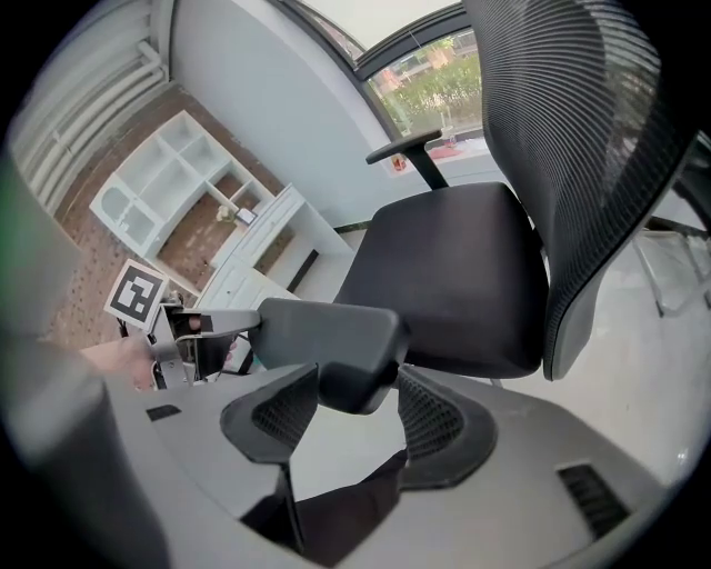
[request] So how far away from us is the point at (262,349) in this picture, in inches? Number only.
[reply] 7.1
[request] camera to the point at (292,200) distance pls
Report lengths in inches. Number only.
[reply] 42.1
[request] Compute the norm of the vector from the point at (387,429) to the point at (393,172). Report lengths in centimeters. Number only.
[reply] 159.7
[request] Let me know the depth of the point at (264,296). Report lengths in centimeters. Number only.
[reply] 102.6
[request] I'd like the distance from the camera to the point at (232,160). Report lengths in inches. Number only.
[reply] 39.9
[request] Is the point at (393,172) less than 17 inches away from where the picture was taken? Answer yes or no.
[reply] No
